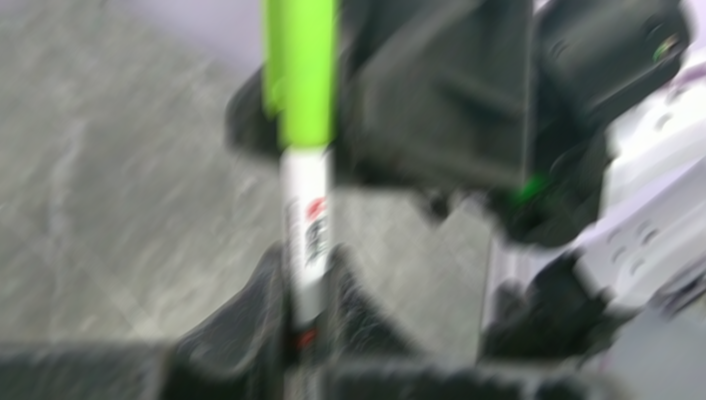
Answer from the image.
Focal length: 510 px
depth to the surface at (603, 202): 306 mm
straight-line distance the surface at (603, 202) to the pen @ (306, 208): 254 mm
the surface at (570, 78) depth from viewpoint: 236 mm
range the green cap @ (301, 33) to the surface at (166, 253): 433 mm
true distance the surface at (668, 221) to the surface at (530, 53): 340 mm
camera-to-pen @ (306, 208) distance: 107 mm
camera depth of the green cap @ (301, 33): 91 mm
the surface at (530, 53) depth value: 161 mm
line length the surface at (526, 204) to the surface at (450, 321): 324 mm
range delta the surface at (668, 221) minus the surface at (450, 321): -154 mm
